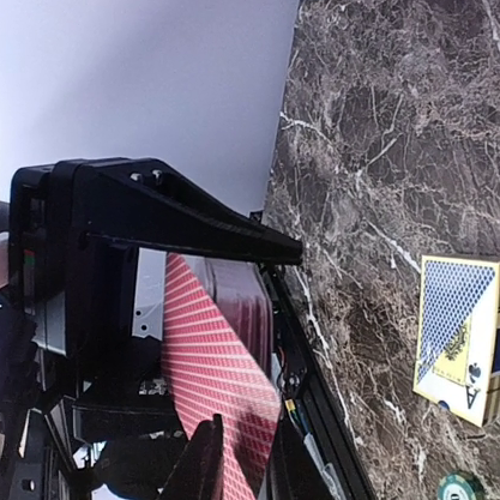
Q: How big is the sideways gap from the hand to the green chip located at x=462, y=493, and which way?
A: 14 cm to the right
Q: What's the approach-axis offset to the green chip located at x=462, y=493 from the fingertips?
A: Approx. 4 cm
Q: The blue-and-yellow card box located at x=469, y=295, left of the hand or right of it?
A: Right
